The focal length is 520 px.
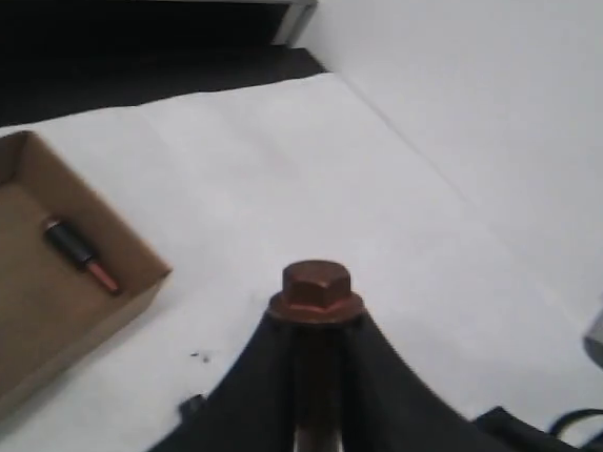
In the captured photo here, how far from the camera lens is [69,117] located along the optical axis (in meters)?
0.471

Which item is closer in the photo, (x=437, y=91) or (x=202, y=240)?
(x=202, y=240)

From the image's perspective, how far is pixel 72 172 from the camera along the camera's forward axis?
1.214ft

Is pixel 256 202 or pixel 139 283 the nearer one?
pixel 139 283

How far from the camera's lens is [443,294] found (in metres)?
0.586

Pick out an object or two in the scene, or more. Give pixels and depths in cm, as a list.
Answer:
- copper hex-head flanged bolt (317,289): 10.3 cm

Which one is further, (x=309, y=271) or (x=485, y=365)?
(x=485, y=365)

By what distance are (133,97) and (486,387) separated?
46.2 cm

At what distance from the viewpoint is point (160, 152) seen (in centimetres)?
50.3

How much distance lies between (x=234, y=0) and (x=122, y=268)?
1.389 feet

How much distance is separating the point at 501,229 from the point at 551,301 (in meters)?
0.112

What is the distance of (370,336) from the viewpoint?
0.324ft

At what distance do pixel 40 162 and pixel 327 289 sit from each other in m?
0.343

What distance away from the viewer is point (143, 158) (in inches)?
19.15

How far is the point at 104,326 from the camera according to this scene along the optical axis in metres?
0.328

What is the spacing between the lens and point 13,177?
1.306ft

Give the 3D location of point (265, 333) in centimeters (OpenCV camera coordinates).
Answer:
(-0.7, 2.1, 10.2)

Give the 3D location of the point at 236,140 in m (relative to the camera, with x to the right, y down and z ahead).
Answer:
(-0.072, -0.095, 0.573)
